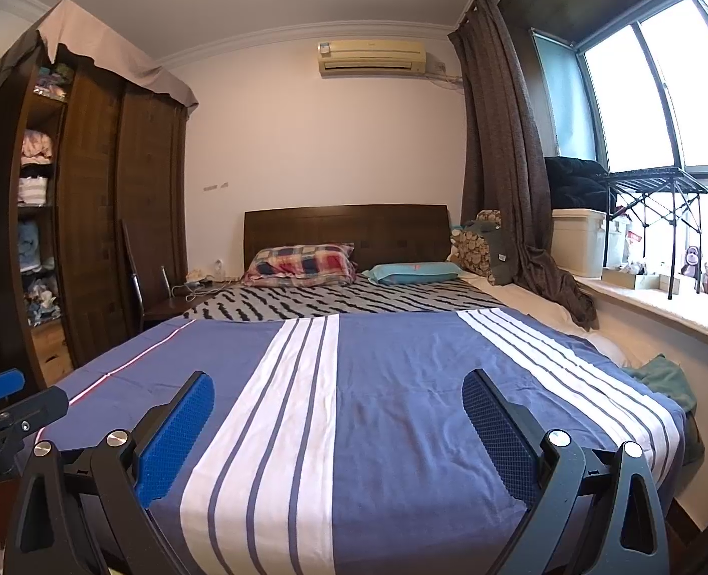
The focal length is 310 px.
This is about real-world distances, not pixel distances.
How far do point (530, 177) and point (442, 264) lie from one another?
78.1 centimetres

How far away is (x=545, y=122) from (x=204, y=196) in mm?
2506

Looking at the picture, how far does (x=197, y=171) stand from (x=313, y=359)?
2107 millimetres

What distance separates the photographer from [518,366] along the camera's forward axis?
0.658m

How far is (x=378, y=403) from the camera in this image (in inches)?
21.37

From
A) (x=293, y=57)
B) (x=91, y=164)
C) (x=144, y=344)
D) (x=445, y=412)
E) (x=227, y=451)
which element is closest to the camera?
(x=227, y=451)

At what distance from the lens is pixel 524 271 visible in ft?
4.785

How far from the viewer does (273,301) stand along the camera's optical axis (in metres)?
1.496

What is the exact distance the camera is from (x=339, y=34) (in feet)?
6.264

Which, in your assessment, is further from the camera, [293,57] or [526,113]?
[293,57]

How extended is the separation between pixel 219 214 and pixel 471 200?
190.6 centimetres

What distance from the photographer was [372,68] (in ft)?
6.304

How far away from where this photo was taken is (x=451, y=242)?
2.159 m

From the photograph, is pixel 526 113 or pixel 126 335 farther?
pixel 126 335

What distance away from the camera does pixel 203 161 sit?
2.119 m

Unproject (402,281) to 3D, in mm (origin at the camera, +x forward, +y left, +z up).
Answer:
(1766, -279, 36)

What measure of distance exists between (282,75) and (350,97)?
59.5 cm

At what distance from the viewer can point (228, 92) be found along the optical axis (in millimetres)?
2014

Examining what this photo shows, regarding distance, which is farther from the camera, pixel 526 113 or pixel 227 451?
pixel 526 113

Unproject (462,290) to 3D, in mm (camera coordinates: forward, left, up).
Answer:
(1549, -569, -16)

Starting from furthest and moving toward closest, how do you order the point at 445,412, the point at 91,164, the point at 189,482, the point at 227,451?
the point at 91,164 > the point at 445,412 > the point at 227,451 > the point at 189,482

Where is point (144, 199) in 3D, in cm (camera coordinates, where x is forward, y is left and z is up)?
(166.8, 140.0, 60.0)

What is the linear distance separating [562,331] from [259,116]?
7.838ft
